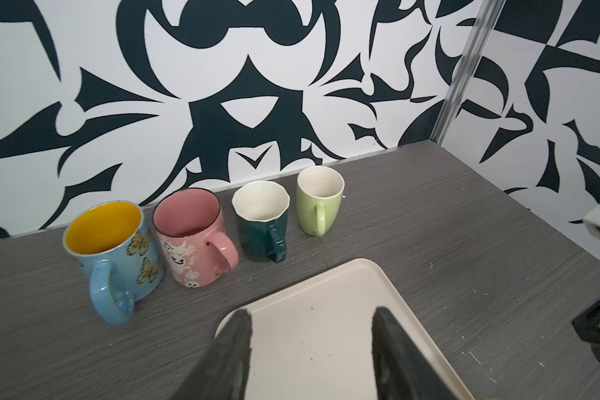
**Question:** Is the pink mug located at (200, 252) closest to the left or right edge of the photo?
**Answer:** Left.

**Question:** Coming at the pink mug located at (200, 252) from the side opposite the blue mug located at (107, 238): is that the right or left in the camera image?
**Answer:** Right.

**Question:** A person facing toward the camera: which side of the pale green mug located at (318, 180) is the blue mug located at (107, 238) on for them, left or right?
**Answer:** Right.

